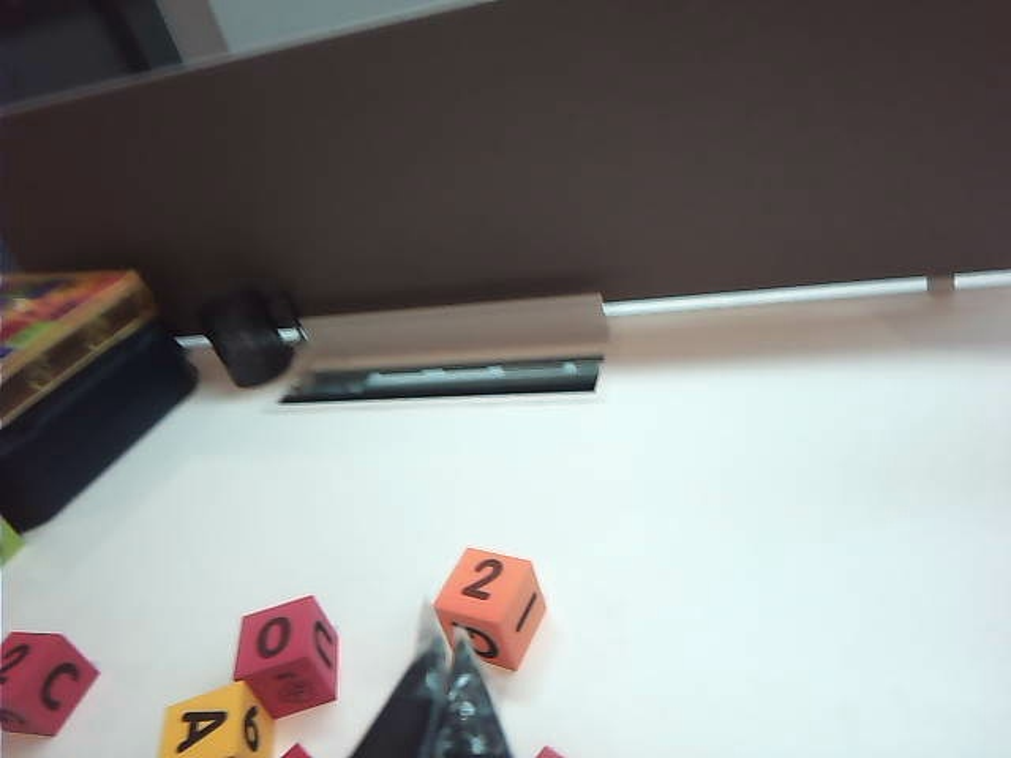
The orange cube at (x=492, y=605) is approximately 72 millimetres in width.
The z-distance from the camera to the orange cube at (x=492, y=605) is 454 millimetres.
